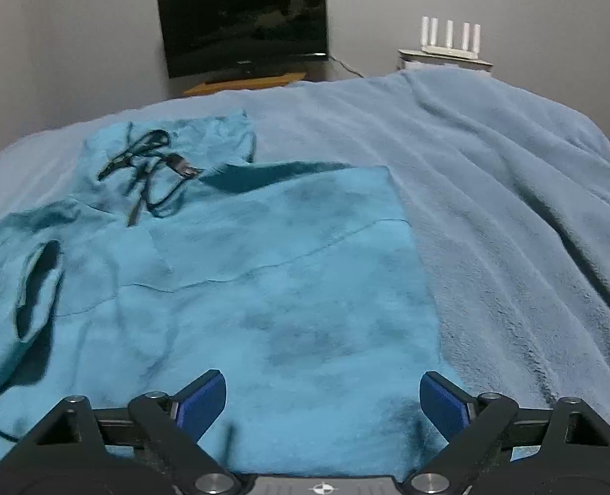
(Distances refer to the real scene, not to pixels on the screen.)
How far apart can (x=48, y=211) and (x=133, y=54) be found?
194.4 centimetres

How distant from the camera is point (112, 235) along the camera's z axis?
28.6 cm

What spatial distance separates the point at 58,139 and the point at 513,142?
0.966 metres

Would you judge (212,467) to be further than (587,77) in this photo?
No

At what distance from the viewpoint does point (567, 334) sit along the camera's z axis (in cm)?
21.9

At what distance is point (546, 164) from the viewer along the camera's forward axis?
37.8 centimetres

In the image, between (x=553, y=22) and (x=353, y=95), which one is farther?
(x=553, y=22)

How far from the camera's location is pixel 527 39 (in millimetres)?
1424

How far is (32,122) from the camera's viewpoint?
1.971m

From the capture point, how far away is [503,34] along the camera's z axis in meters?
1.442

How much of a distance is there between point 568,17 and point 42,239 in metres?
2.301

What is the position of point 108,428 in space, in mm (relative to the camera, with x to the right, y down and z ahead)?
(-51, 44, 74)

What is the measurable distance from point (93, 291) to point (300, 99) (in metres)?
0.575

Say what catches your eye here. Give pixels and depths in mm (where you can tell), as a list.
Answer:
- white router (450,52): 1491 mm
- dark monitor (247,24): 1464 mm
- dark drawstring (148,167)
- large turquoise garment (271,290)
- grey-blue fleece blanket (543,241): 297 mm

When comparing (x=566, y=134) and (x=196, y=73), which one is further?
(x=196, y=73)

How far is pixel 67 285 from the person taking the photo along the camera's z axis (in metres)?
0.248

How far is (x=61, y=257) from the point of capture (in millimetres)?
270

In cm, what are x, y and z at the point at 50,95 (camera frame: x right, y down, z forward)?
(-170.8, -106.5, 187.2)
